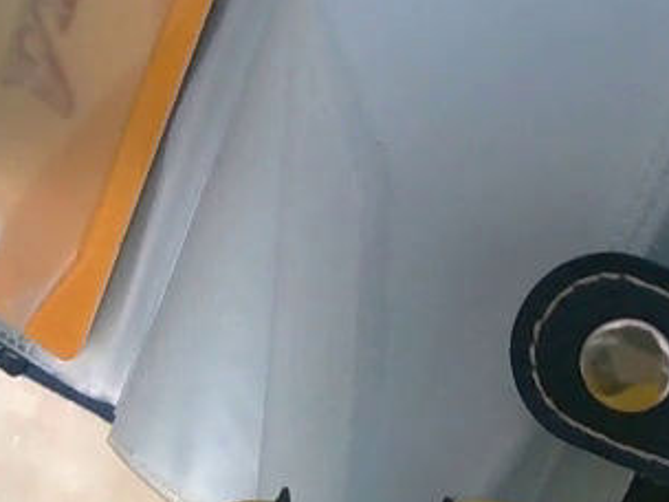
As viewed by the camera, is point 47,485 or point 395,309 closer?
point 395,309

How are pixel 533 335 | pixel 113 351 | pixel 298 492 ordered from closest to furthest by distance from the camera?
pixel 533 335 → pixel 298 492 → pixel 113 351

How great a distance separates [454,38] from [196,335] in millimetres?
53

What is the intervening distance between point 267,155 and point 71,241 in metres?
0.039

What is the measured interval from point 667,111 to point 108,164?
8.0 centimetres

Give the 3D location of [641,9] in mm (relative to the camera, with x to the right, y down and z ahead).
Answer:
(34, -27, 95)

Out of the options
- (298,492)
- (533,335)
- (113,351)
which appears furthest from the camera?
(113,351)

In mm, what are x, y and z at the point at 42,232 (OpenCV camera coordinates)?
(-46, -3, 137)

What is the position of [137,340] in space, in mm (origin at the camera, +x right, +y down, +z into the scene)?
(-31, 14, 138)

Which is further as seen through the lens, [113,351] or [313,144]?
[113,351]

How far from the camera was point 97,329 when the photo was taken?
0.463ft

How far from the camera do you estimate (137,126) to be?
12.8cm

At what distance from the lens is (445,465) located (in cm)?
10.5

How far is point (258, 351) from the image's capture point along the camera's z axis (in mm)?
116

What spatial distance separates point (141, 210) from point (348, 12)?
47 millimetres

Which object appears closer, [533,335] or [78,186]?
[533,335]

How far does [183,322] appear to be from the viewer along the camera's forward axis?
4.82 inches

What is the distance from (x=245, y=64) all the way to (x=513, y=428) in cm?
6.2

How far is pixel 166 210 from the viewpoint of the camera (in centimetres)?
13.2

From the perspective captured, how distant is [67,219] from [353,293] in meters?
0.051

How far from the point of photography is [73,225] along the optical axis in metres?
0.134

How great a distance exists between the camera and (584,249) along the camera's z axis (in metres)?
0.098

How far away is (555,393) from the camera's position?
91 mm
